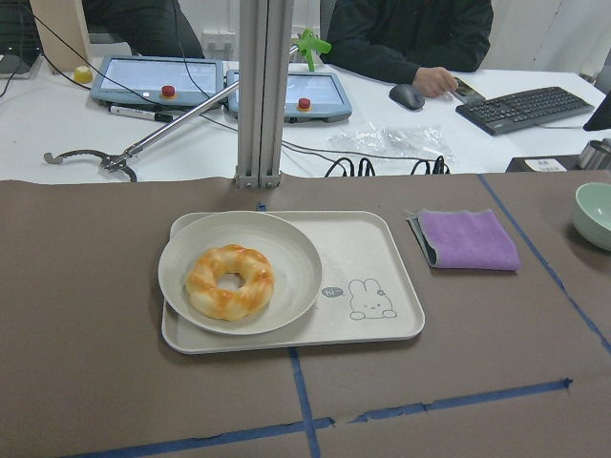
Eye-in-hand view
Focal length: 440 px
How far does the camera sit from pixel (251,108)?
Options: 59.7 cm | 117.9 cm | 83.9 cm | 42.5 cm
59.7 cm
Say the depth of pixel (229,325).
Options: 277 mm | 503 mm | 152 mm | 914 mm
503 mm
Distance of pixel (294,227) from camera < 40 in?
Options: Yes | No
Yes
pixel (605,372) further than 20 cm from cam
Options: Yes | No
Yes
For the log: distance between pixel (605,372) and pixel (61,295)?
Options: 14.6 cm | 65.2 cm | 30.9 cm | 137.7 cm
65.2 cm
